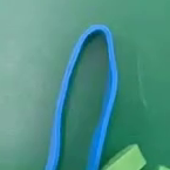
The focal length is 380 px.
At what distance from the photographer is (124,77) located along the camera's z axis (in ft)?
0.40

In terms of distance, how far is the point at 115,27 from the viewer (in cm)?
12.2

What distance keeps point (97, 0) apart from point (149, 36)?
20mm

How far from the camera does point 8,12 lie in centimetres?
12.1

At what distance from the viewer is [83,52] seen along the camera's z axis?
0.397ft

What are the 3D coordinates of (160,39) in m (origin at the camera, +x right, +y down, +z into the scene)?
(0.023, -0.014, 0.122)

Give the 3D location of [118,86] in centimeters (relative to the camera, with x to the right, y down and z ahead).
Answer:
(1.1, 0.1, 12.1)

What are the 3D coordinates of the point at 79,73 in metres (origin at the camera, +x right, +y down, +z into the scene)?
(-0.002, -0.003, 0.121)

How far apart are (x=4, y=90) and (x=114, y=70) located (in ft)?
0.12

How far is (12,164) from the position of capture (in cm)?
11.9

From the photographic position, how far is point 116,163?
112mm

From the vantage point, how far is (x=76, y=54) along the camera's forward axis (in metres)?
0.12

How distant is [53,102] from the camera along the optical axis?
0.394 feet

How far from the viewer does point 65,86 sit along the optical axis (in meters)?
0.12

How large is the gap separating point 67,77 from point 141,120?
0.03m

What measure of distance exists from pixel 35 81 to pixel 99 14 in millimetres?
29

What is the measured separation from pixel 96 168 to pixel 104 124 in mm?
14
